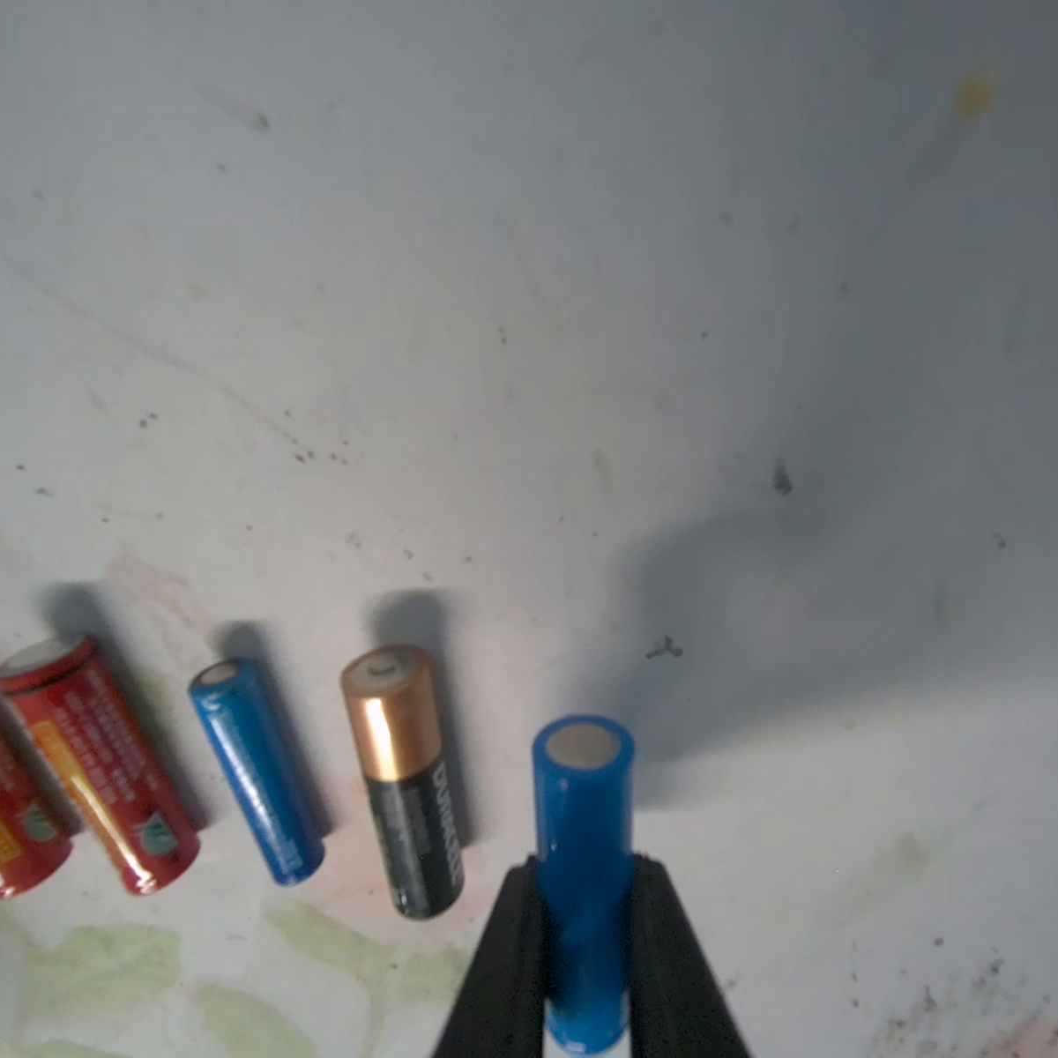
Operator: To grasp the copper-and-black battery at x=383, y=681, what opening width is needed?
Robot: Something like 0.013 metres.
Operator: How long would the blue battery at x=231, y=703 be if I held it up to a ruler?
Robot: Around 0.044 metres long.
Operator: Please estimate the real-world length of the copper-and-black battery at x=383, y=681, taking its longest visible dimension.
Robot: My estimate is 0.050 metres.
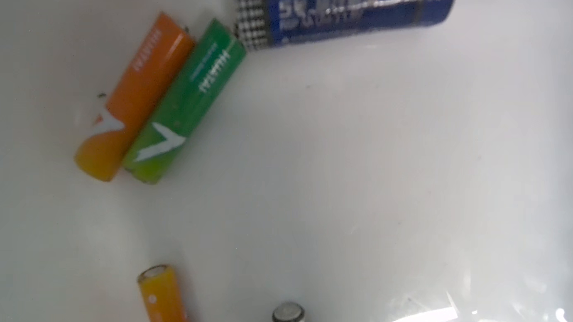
Operator: How long would the green battery at x=218, y=55 be if I held it up to a ruler?
Robot: Around 0.042 metres long.
Operator: Please estimate the real-world length of the orange battery at x=168, y=45, taking its longest visible dimension.
Robot: My estimate is 0.042 metres.
